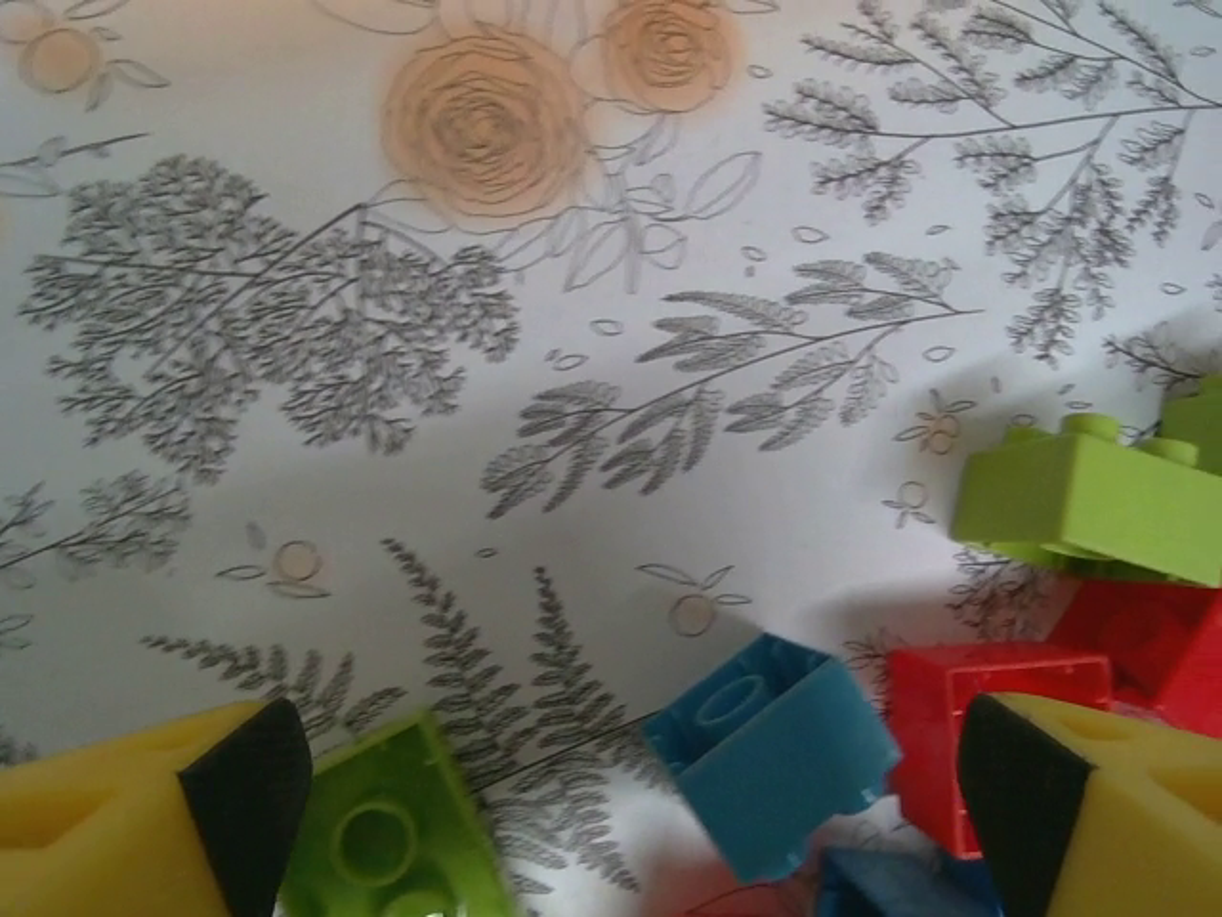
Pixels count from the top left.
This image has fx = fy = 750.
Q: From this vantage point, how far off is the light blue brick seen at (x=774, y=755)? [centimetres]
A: 11.1 centimetres
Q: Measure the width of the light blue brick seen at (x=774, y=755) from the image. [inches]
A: 1.2 inches
